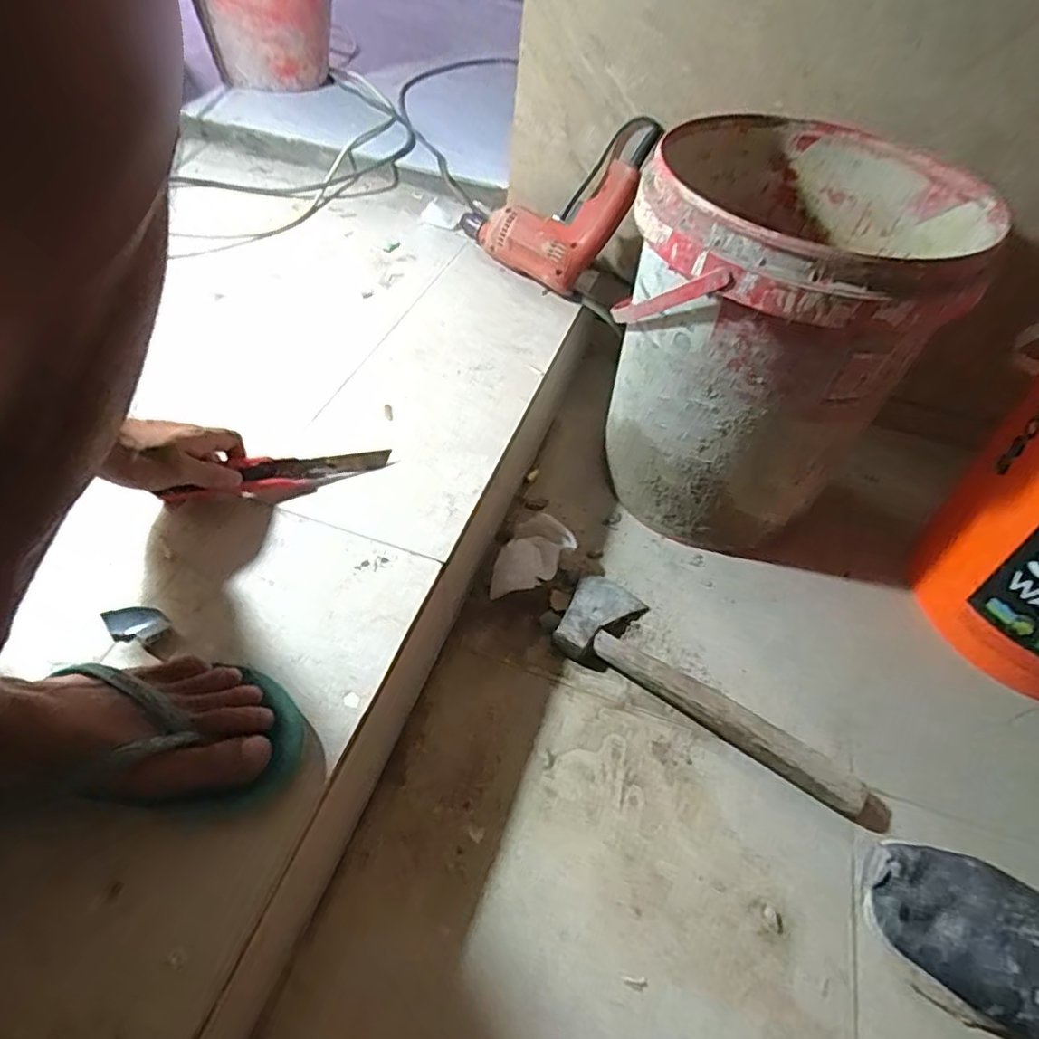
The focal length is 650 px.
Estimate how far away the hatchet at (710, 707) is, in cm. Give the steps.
Endpoints: (557, 621), (889, 813)
Actual size ≈ 37.2 cm
Size in the image = √((889 − 557)² + (813 − 621)²) = 384 px
Distance from the camera = focal length × actual size ÷ size in the image = 650 × 37.2 ÷ 384 = 63.0 cm
